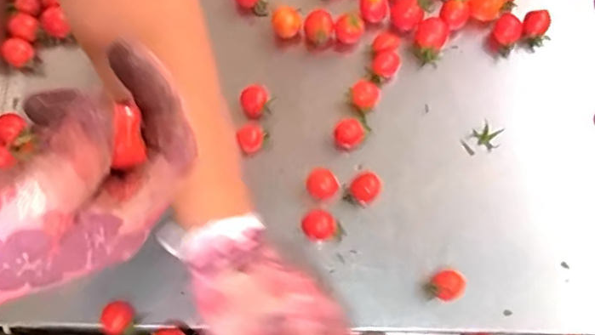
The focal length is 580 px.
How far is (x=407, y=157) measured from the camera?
0.523m

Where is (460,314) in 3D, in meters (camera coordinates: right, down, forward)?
(0.133, 0.120, 0.482)

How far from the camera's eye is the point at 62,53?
0.574 m

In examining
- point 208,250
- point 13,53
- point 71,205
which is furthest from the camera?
point 13,53

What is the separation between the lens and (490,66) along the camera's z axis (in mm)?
546

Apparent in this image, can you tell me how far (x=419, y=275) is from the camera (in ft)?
1.603

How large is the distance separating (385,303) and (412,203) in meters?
0.090

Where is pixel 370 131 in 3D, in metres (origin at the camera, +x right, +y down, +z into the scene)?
(0.065, -0.032, 0.523)

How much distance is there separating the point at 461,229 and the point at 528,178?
2.90 inches

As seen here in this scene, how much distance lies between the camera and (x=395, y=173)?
0.519 meters

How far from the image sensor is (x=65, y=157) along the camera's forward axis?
0.197 m

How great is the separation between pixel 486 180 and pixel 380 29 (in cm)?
17.3

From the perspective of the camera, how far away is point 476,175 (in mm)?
514

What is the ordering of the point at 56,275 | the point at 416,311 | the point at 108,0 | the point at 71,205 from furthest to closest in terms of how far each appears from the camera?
1. the point at 416,311
2. the point at 108,0
3. the point at 56,275
4. the point at 71,205

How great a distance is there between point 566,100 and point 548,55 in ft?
0.153

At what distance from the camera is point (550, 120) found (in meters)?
0.526

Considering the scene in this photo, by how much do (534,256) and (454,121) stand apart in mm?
133

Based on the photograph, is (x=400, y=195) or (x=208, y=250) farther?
(x=400, y=195)

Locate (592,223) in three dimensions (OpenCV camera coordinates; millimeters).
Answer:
(246, 46, 496)

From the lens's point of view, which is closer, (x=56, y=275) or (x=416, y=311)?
(x=56, y=275)

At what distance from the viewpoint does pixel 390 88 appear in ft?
1.807

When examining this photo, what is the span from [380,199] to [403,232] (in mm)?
35

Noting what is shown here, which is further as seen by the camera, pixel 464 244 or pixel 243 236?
pixel 464 244
